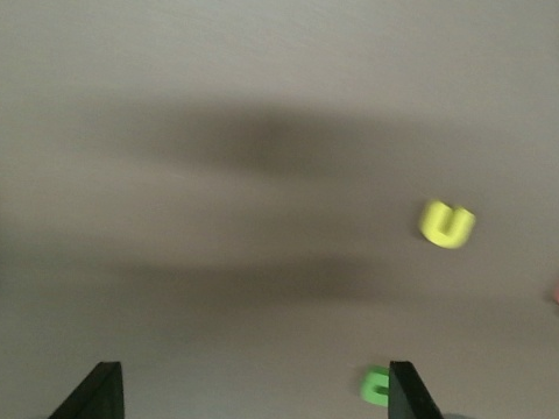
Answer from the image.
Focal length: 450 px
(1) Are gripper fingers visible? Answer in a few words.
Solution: Yes, at the bottom edge.
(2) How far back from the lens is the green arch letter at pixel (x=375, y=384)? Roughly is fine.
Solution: 29 cm
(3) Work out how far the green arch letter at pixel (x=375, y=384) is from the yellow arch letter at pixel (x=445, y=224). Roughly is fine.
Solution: 11 cm
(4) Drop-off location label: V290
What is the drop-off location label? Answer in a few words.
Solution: Location V290
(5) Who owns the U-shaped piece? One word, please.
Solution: Unknown
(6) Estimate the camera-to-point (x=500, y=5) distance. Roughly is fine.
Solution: 22 cm
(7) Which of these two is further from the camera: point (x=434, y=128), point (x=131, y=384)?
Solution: Point (x=131, y=384)
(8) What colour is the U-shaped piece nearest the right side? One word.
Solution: Yellow
